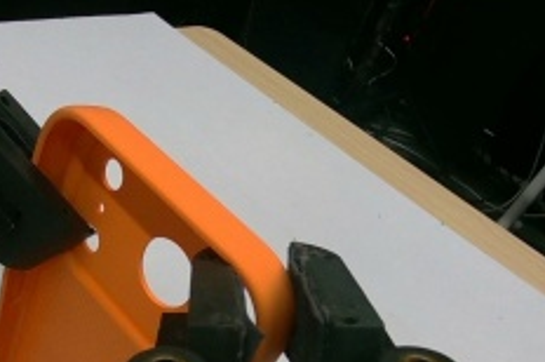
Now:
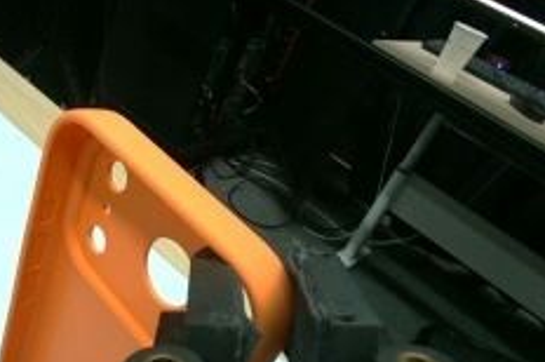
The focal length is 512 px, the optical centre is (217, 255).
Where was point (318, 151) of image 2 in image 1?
[462, 117]
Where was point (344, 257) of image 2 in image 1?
[500, 228]
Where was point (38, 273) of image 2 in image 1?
moved
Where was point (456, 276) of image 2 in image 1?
out of view
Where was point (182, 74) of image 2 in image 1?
[327, 40]
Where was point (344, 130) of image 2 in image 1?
[496, 93]
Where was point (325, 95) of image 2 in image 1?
[475, 54]
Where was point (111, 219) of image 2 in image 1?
moved
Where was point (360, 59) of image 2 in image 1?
out of view
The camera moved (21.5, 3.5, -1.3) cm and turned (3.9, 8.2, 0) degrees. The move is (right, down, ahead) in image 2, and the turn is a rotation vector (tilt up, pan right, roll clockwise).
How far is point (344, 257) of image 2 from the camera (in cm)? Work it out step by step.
In image 1: (500, 228)
Lens distortion: small
With the camera's turn undone = (500, 228) rotated by (-3.9, -8.2, 0) degrees = (410, 264)
Disparity in x = 410 - 344 = 66 px
Pixels from centre = 410 - 217 = 193 px
Depth = (focal length * move right - pixels from centre * move ahead) / disparity = (512 * 21.5 - 193 * (-1.3)) / 66 = (11008 - (-250.9)) / 66 = 11258.9 / 66 = 170.6 cm
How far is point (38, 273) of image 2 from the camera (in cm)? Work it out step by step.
In image 1: it moved, so can't triangulate
Estimated depth: about 13.1 cm
